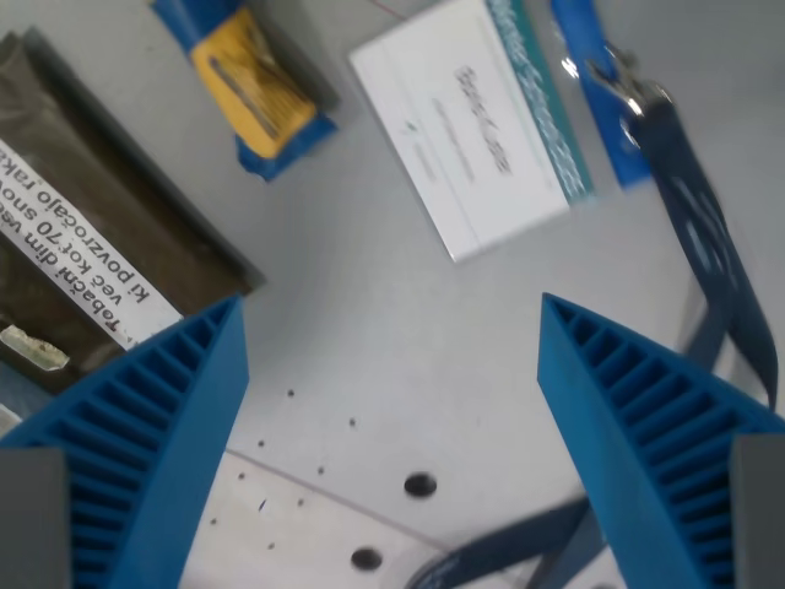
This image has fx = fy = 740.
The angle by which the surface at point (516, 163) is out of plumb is 90 degrees.
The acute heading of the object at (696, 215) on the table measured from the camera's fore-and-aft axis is 32 degrees.
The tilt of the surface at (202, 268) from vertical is 87 degrees.
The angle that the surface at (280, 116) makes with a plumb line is 59 degrees.
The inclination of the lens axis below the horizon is 65 degrees.
